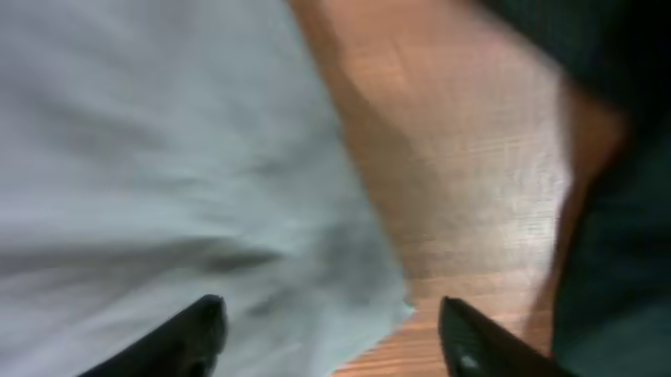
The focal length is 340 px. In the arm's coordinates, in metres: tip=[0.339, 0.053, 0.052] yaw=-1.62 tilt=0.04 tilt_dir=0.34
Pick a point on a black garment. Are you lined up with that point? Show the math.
Black garment: at (604, 37)
Spot straight below the gripper: (335, 214)
Error right in the image ~ 0.089 m
Error up in the image ~ 0.072 m
Image right, in the arm's axes = (cos(yaw), sin(yaw)) = (cos(-1.62), sin(-1.62)) = (-0.049, -0.999)
Image up, in the arm's axes = (-sin(yaw), cos(yaw)) = (0.999, -0.049)
Move = error right * image right + error up * image up = 0.089 * (-0.049, -0.999) + 0.072 * (0.999, -0.049) = (0.068, -0.092) m
Goal = tip + move = (0.339, 0.053) + (0.068, -0.092) = (0.407, -0.039) m
Length of the move = sqrt(0.068**2 + (-0.092)**2) = 0.114 m
Lined up (within 0.02 m)? 0.114 >= 0.02, so no
